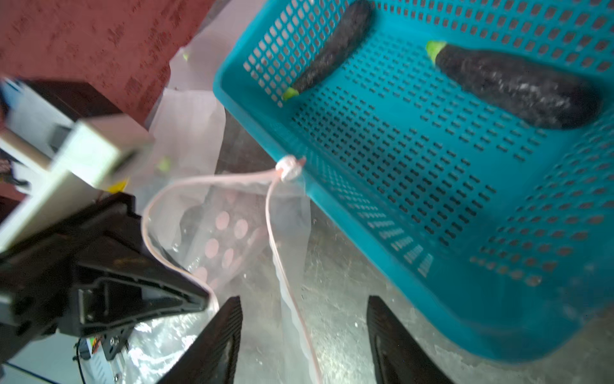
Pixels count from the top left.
The off-center distance of the eggplant at pixel 544,95 from the gripper centerline is 19.5 cm to the right.
From the fingertips, the distance to the teal basket at pixel 472,200 comes to 20.1 cm.
The vertical component of the eggplant at pixel 544,95's offset from the gripper axis, in the wrist image, is 7.3 cm up.
Only counting the approach direction, the eggplant at pixel 544,95 is forward of the fingertip plane by 12.7 cm.
